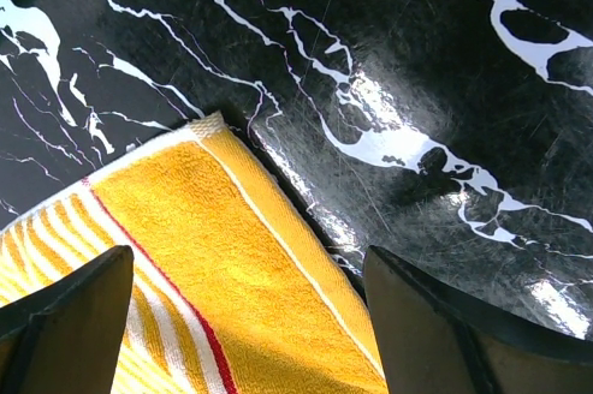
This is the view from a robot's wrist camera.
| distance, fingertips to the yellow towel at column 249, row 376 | 11 centimetres. |
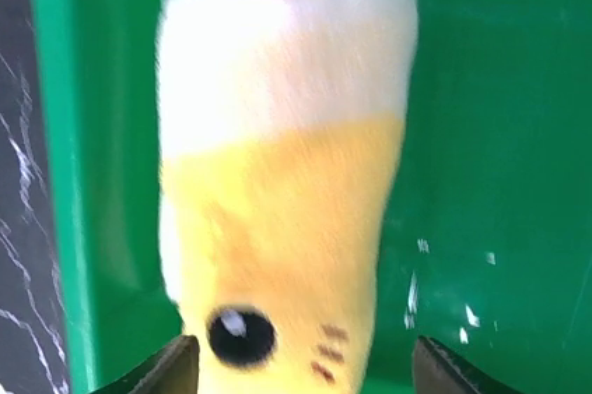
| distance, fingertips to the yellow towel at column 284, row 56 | 7 centimetres. |
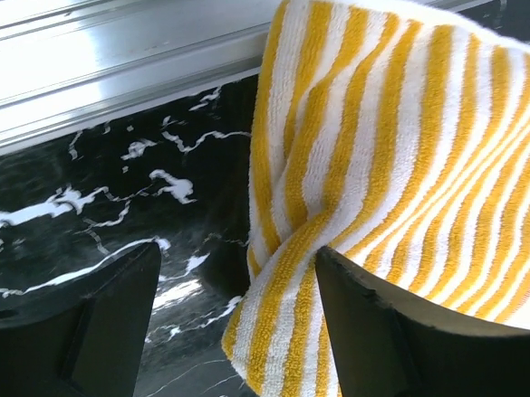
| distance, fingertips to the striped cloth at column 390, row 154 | 7 centimetres. |
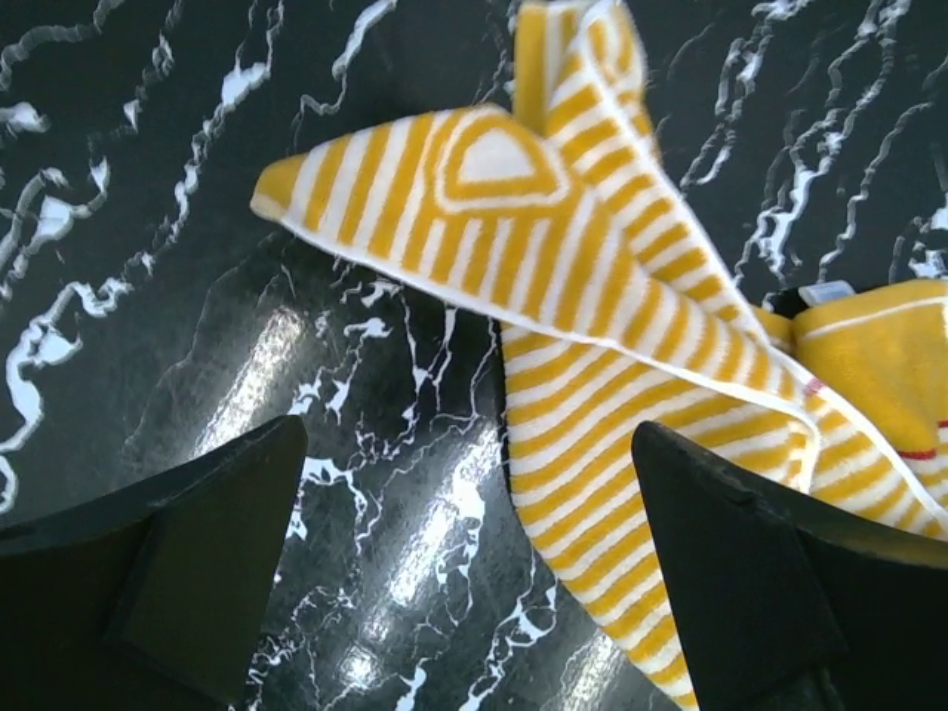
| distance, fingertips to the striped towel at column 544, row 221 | 14 centimetres. |
